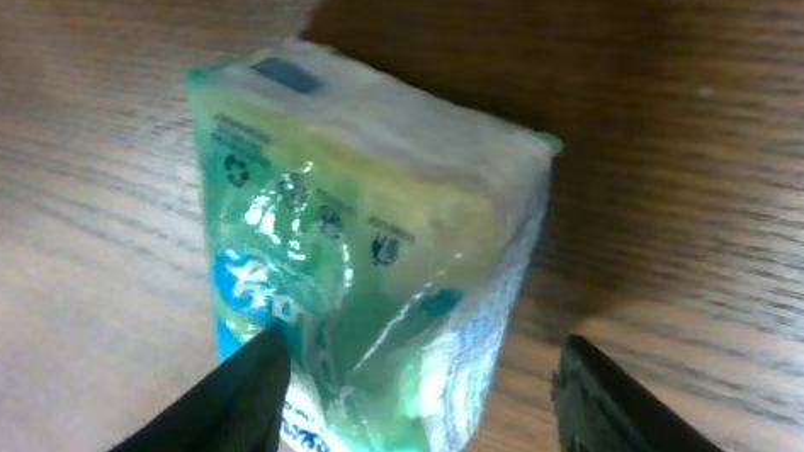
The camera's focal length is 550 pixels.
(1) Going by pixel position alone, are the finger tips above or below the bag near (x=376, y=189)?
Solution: below
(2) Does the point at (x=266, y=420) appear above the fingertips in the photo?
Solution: no
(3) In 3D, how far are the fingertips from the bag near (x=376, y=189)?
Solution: 4.0 centimetres
